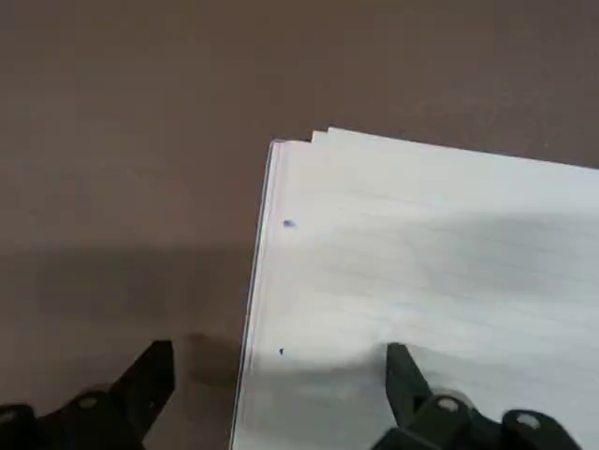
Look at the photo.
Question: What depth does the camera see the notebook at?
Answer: 14.1 centimeters.

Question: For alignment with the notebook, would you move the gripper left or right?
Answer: Right.

